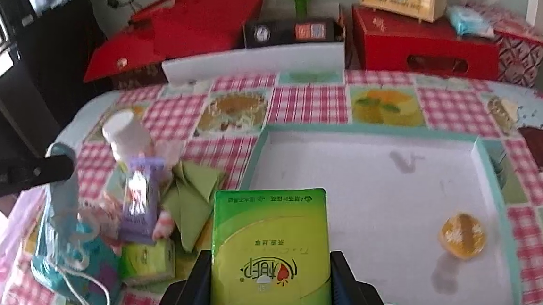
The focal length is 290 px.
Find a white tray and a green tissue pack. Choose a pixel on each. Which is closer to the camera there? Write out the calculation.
White tray: at (387, 214), depth: about 28.8 cm
Green tissue pack: at (271, 260), depth: about 10.2 cm
Comparison: 10.2 < 28.8
Answer: green tissue pack
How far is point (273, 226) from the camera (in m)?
0.108
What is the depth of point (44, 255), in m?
0.228
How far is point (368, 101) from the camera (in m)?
0.418
